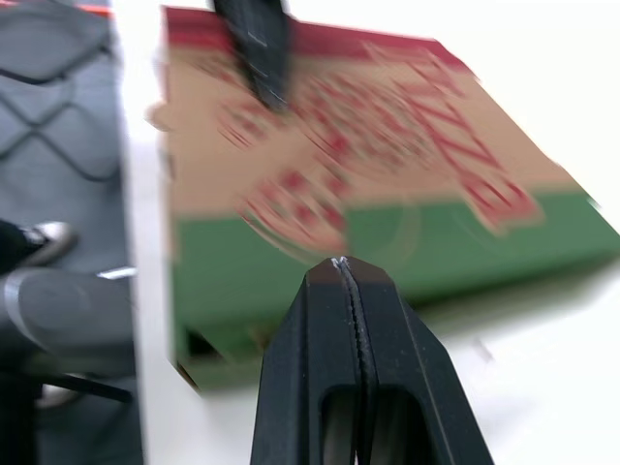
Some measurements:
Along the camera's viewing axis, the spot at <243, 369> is 0.16 m out.
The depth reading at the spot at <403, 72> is 0.25 m.
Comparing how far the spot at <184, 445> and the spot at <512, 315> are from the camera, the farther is the spot at <512, 315>.
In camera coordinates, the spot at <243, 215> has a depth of 0.15 m.
